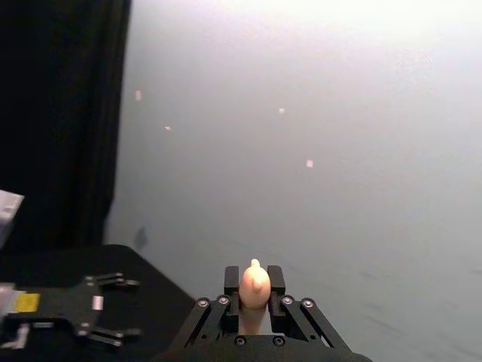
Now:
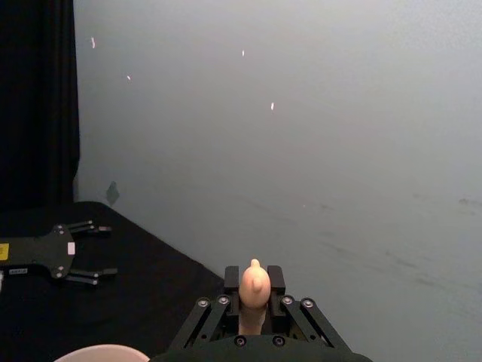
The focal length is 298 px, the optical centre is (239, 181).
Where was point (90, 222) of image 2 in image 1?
[119, 275]
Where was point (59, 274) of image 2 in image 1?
[82, 332]
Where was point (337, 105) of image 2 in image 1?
[379, 167]
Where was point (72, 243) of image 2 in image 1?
[99, 298]
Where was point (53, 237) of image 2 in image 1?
[82, 288]
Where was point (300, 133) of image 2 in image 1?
[338, 194]
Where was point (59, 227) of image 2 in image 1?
[89, 278]
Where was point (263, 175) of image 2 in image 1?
[298, 234]
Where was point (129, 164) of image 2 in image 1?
[160, 210]
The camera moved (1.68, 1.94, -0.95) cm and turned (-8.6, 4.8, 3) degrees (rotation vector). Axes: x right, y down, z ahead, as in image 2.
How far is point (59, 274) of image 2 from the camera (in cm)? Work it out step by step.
Match in image 1: (82, 332)
Lens distortion: small
With the camera's turn undone = (82, 332) rotated by (8.6, -4.8, -3) degrees = (67, 293)
Disparity in y = 293 - 274 = 19 px
Pixels from centre = 293 - 181 = 112 px
Depth = (focal length * move down - pixels from centre * move ahead) / disparity = (298 * 1.94 - 112 * (-0.95)) / 19 = (578.12 - (-106.4)) / 19 = 684.52 / 19 = 36.0 cm
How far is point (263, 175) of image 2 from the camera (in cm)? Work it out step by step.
Match in image 1: (298, 234)
Lens distortion: small
With the camera's turn undone = (298, 234) rotated by (8.6, -4.8, -3) degrees = (273, 186)
Disparity in y = 186 - 175 = 11 px
Pixels from centre = 186 - 181 = 5 px
Depth = (focal length * move down - pixels from centre * move ahead) / disparity = (298 * 1.94 - 5 * (-0.95)) / 11 = (578.12 - (-4.75)) / 11 = 582.87 / 11 = 53.0 cm
